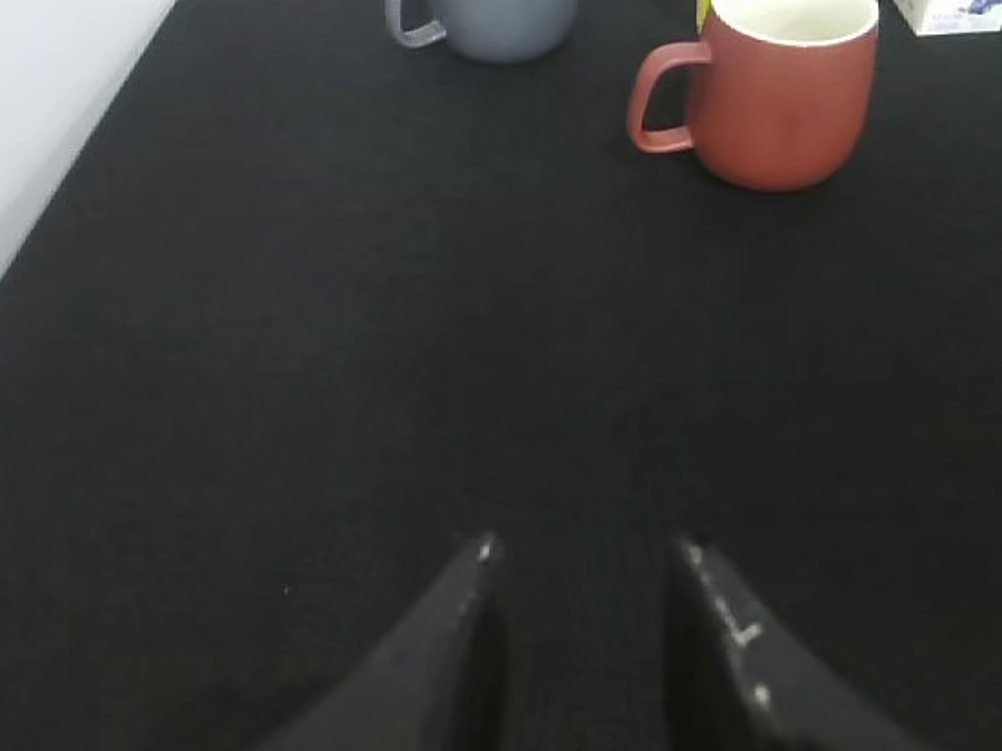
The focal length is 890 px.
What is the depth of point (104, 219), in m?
0.432
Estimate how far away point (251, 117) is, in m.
0.492
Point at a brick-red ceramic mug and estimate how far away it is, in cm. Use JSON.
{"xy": [782, 75], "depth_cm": 40.0}
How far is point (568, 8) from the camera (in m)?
0.531
